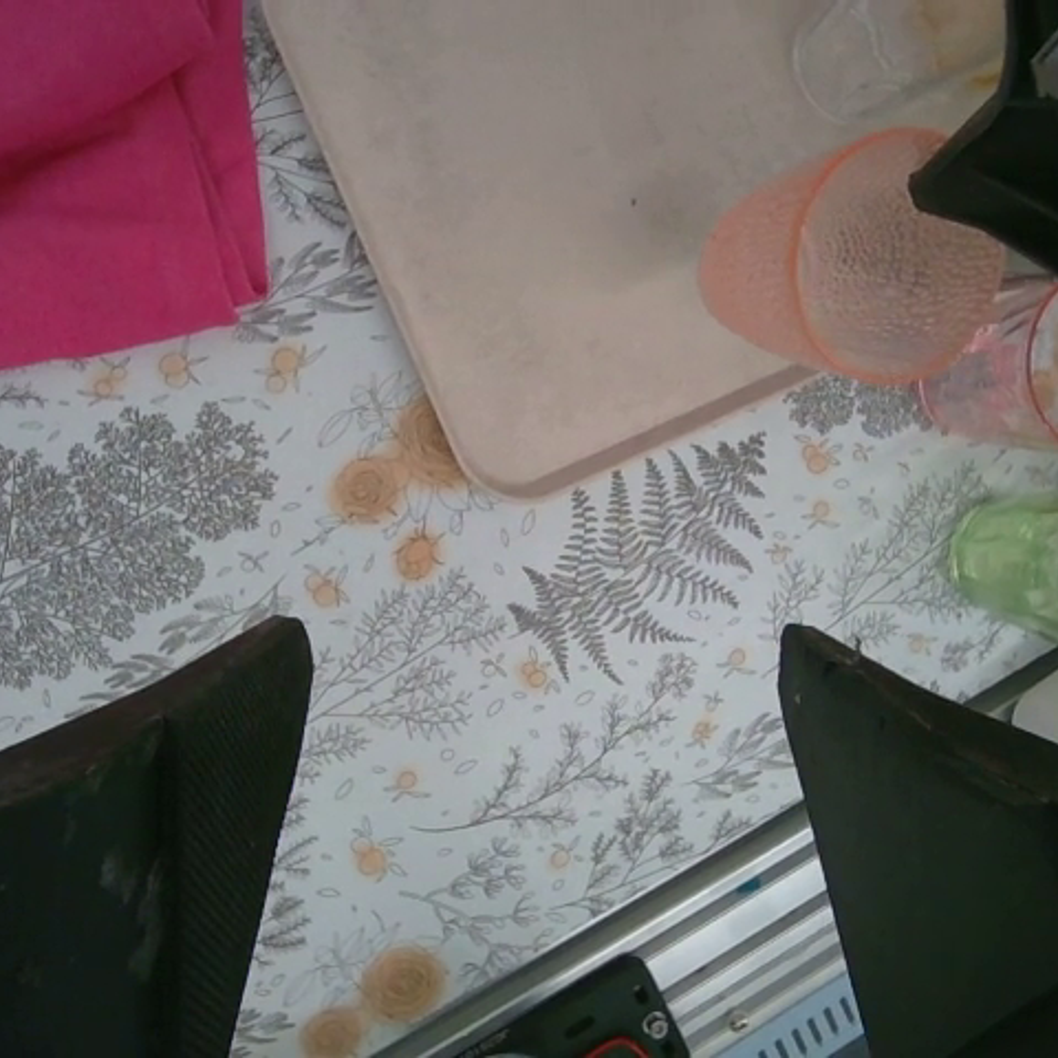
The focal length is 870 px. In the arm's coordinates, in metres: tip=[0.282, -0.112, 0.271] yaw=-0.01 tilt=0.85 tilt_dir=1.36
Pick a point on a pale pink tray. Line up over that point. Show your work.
Pale pink tray: at (538, 159)
Where the gripper would land: (422, 546)
Error right in the picture ≈ 0.054 m
Error up in the picture ≈ 0.181 m
Picture right, in the arm's axes = (cos(yaw), sin(yaw)) = (cos(-0.01), sin(-0.01)) = (1.000, -0.010)
Picture up, in the arm's axes = (-sin(yaw), cos(yaw)) = (0.010, 1.000)
Move = error right * picture right + error up * picture up = 0.054 * (1.000, -0.010) + 0.181 * (0.010, 1.000) = (0.056, 0.180) m
Target = tip + move = (0.282, -0.112) + (0.056, 0.180) = (0.338, 0.068) m
Length of the move = sqrt(0.056^2 + 0.180^2) = 0.189 m
Lined up before moving (within 0.02 m)? 0.189 >= 0.02, so no
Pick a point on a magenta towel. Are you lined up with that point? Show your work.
Magenta towel: at (49, 166)
Where the gripper would land: (422, 546)
Error right in the picture ≈ -0.148 m
Error up in the picture ≈ 0.155 m
Picture right, in the arm's axes = (cos(yaw), sin(yaw)) = (cos(-0.01), sin(-0.01)) = (1.000, -0.010)
Picture up, in the arm's axes = (-sin(yaw), cos(yaw)) = (0.010, 1.000)
Move = error right * picture right + error up * picture up = -0.148 * (1.000, -0.010) + 0.155 * (0.010, 1.000) = (-0.146, 0.156) m
Target = tip + move = (0.282, -0.112) + (-0.146, 0.156) = (0.136, 0.044) m
Length of the move = sqrt((-0.146)^2 + 0.156^2) = 0.214 m
Lined up (within 0.02 m)? 0.214 >= 0.02, so no
